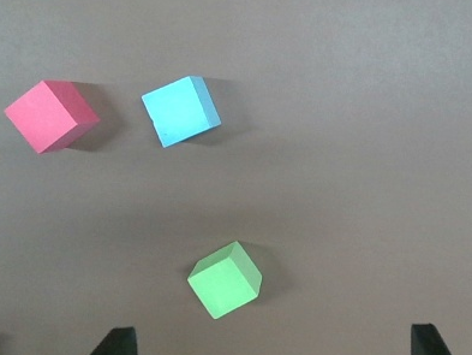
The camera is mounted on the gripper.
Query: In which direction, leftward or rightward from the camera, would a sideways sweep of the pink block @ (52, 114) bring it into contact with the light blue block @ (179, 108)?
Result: Rightward
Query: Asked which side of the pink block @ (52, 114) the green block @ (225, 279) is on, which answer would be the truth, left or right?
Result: Right
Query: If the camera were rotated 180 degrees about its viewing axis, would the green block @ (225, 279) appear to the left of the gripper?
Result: No
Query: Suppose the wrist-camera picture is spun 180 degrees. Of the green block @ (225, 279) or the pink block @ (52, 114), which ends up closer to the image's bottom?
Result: The pink block
